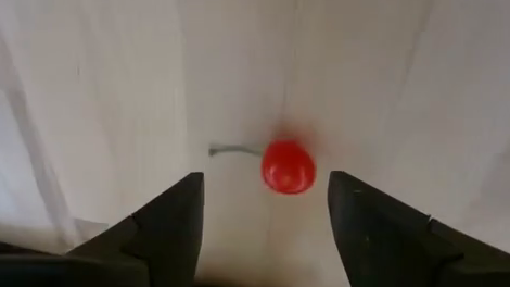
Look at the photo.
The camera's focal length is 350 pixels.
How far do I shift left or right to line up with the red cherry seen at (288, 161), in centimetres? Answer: 1.7 centimetres right.
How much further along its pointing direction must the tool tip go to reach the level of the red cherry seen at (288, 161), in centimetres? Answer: 4.3 centimetres.
